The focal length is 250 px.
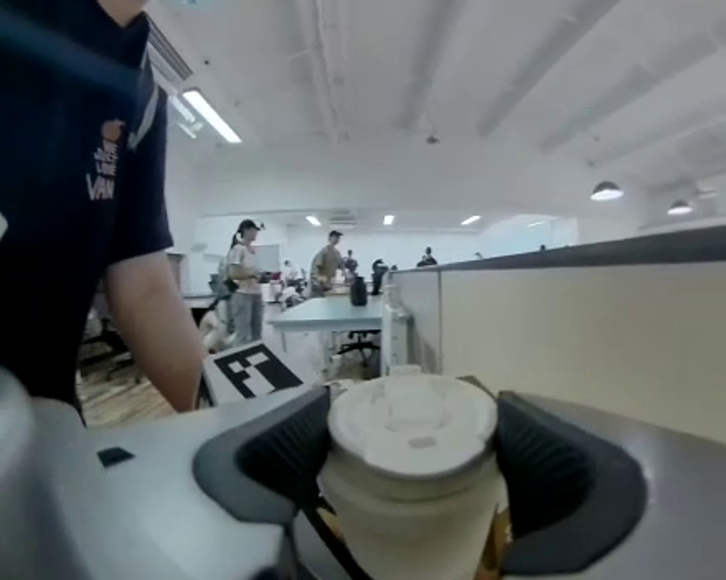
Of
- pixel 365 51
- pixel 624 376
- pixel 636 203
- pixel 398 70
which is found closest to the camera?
pixel 624 376

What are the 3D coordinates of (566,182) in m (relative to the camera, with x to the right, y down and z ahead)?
(3.901, -2.108, 3.559)

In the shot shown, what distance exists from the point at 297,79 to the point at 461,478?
12.735ft

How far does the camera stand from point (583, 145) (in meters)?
2.976

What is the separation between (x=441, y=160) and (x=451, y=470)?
4655 millimetres

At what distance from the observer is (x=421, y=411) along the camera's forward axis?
0.090 meters

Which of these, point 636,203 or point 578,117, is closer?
point 578,117

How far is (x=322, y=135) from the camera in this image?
13.114ft

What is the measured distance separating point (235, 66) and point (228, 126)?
0.792m

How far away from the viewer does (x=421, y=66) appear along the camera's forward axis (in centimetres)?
239.3

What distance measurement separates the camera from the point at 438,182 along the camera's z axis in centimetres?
394.5

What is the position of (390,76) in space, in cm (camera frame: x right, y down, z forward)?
(23.3, -277.1, 259.4)

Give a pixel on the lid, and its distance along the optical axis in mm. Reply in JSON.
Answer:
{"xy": [413, 427], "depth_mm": 83}

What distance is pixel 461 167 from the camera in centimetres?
385.5

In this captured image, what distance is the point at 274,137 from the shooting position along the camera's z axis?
3.917m

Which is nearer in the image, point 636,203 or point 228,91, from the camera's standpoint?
point 228,91

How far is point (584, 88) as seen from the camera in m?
1.898

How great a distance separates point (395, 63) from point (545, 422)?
3648 millimetres
